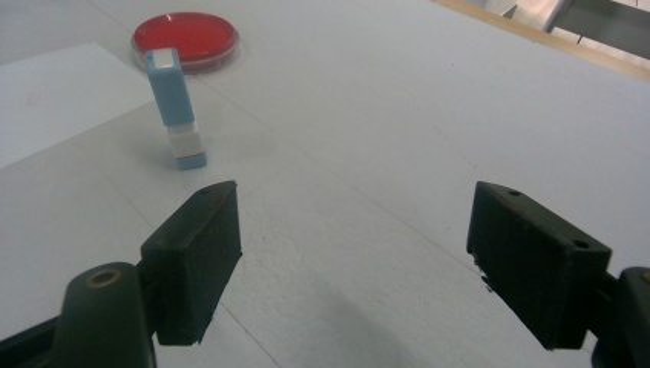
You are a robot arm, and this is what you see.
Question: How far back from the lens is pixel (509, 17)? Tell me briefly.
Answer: Somewhere near 191.2 centimeters.

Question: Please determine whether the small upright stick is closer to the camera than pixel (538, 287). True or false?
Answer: false

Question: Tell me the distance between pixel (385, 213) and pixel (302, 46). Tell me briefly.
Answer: It's about 18.5 centimeters.

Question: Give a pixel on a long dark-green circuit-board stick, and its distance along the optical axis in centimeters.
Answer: I don't see any long dark-green circuit-board stick in this image.

